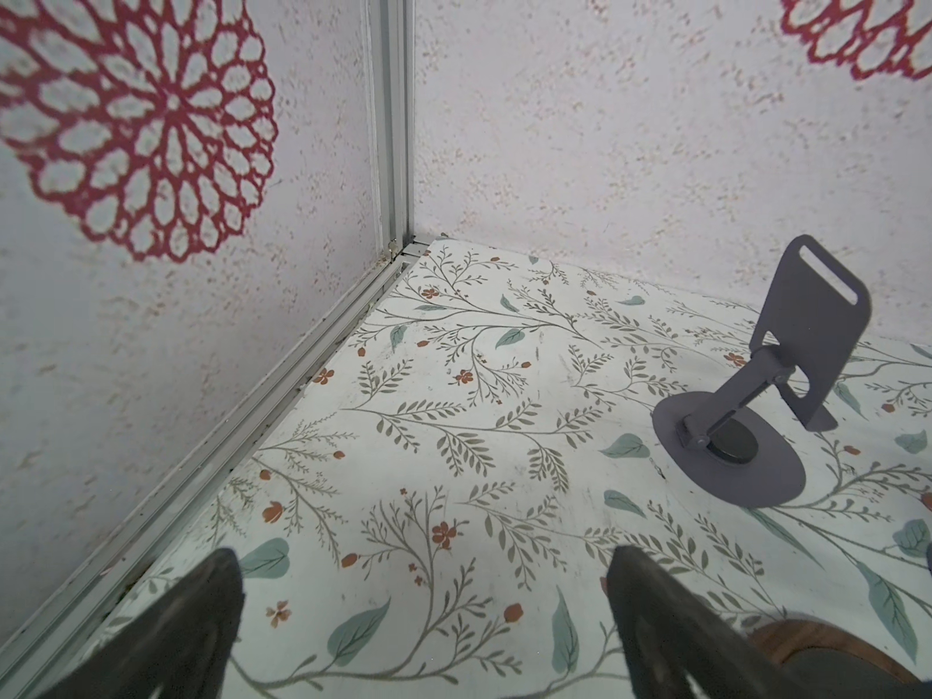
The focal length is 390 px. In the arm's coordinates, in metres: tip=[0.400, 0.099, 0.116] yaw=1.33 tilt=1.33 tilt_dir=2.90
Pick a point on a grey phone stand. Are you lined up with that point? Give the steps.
Grey phone stand: pixel (722, 442)
Where the gripper would land if it went straight down: (429, 688)
Error right in the image ≈ 0.190 m
Error up in the image ≈ 0.112 m
Image right, in the arm's axes = (cos(yaw), sin(yaw)) = (cos(1.33), sin(1.33)) = (0.238, 0.971)
Image up, in the arm's axes = (-sin(yaw), cos(yaw)) = (-0.971, 0.238)
Move = error right × image right + error up × image up = 0.190 × (0.238, 0.971) + 0.112 × (-0.971, 0.238) = (-0.064, 0.211) m
Goal = tip + move = (0.400, 0.099) + (-0.064, 0.211) = (0.336, 0.310) m
Distance to move = √((-0.064)² + 0.211²) = 0.220 m
Lined up (within 0.02 m)? 0.220 ≥ 0.02, so no
